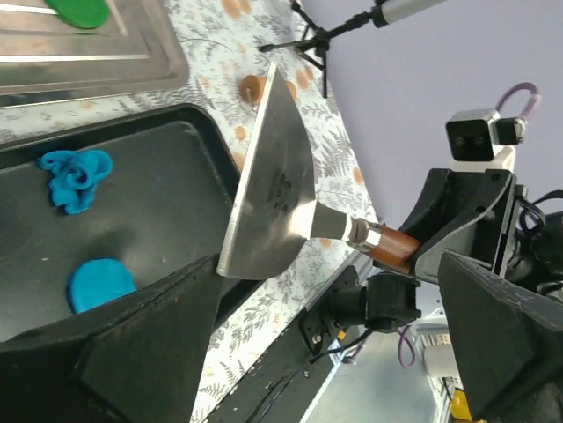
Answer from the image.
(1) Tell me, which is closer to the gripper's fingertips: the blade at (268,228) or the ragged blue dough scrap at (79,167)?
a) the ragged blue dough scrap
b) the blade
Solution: b
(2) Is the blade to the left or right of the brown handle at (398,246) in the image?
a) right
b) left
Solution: b
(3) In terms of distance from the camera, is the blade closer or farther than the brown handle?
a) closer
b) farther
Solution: a
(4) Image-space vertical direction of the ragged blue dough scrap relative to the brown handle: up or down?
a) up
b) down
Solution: a
